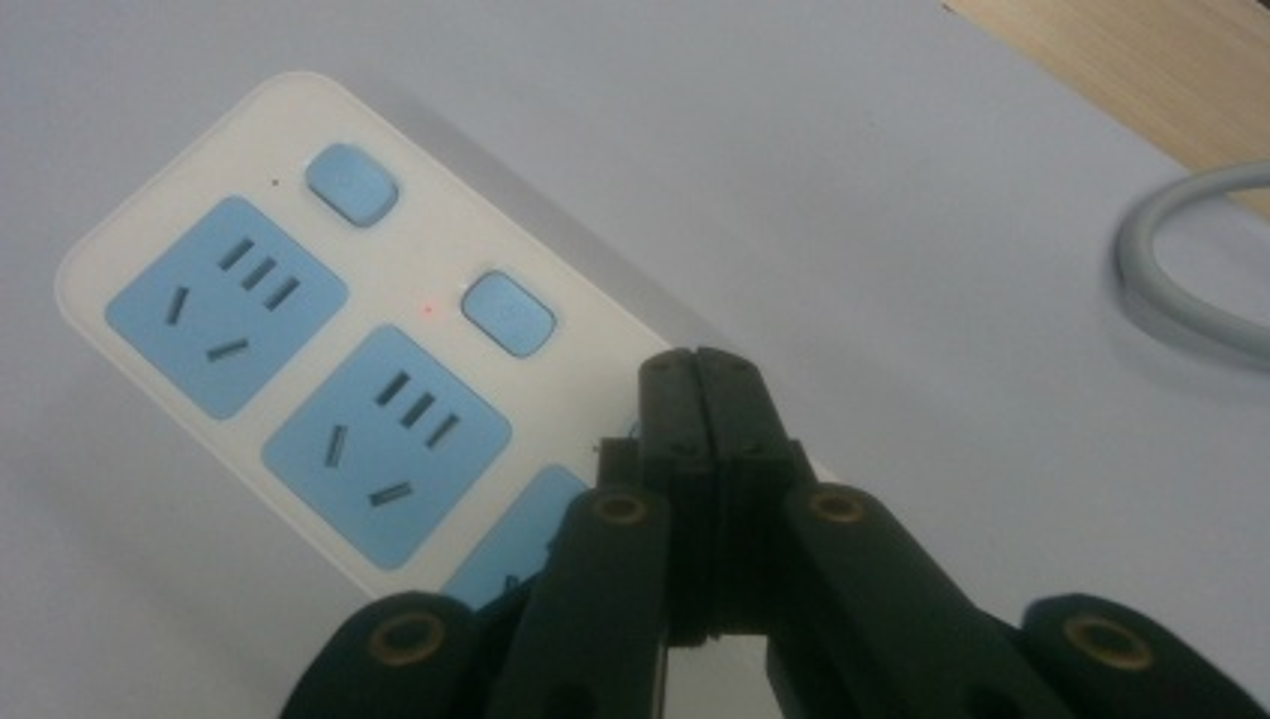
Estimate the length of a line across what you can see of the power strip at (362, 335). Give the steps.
Real size ≈ 7.0 cm
Edges: (246, 483), (474, 195)
Size in the image = √((474 - 246)² + (483 - 195)²) = 367 px
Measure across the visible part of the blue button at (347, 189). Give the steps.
Real size ≈ 1.2 cm
Edges: (332, 205), (374, 162)
Size in the image = √((374 - 332)² + (205 - 162)²) = 60 px
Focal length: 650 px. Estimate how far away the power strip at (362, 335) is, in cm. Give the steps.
Depth = focal length · real size / size in the image = 650 · 7.0 / 367 = 12.4 cm
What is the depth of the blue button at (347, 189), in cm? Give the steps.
Depth = focal length · real size / size in the image = 650 · 1.2 / 60 = 13.0 cm
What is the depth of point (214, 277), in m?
0.126
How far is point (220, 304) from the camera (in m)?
0.125
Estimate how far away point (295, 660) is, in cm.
13.7
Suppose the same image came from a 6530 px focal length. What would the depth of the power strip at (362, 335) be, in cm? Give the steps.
Depth = focal length · real size / size in the image = 6530 · 7.0 / 367 = 124.6 cm
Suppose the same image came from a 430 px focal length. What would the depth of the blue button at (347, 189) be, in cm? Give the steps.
Depth = focal length · real size / size in the image = 430 · 1.2 / 60 = 8.6 cm
